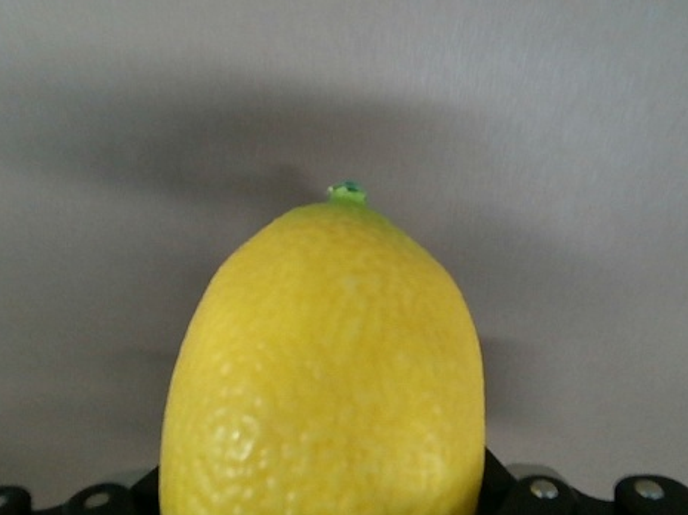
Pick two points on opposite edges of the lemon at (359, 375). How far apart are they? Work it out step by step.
True span ≈ 5.8 cm
Endpoints: (173, 375), (481, 375)
Apparent span = 481 − 173 = 308 px
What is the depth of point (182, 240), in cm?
15.9
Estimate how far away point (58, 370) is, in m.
0.167
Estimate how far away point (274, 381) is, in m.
0.094
